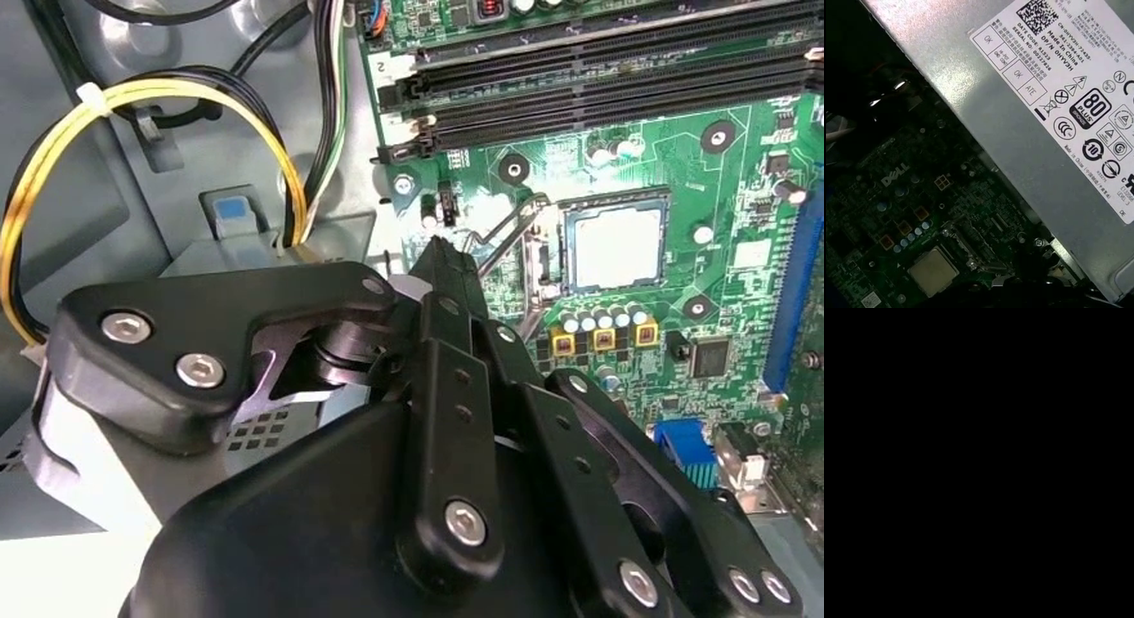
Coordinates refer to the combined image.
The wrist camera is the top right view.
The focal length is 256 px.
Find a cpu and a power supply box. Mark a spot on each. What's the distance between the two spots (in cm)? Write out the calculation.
Cpu: at (932, 271), depth ≈ 20.8 cm
Power supply box: at (1062, 160), depth ≈ 7.9 cm
Offset in the image plane ≈ 12.3 cm
Depth offset = 20.8 − 7.9 = 12.9 cm
Total distance = √(offset in the image plane² + depth offset²) = √(12.3² + 12.9²) = 17.8 cm
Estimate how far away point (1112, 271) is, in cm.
7.8
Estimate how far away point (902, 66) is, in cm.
16.7
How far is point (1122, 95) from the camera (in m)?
0.08
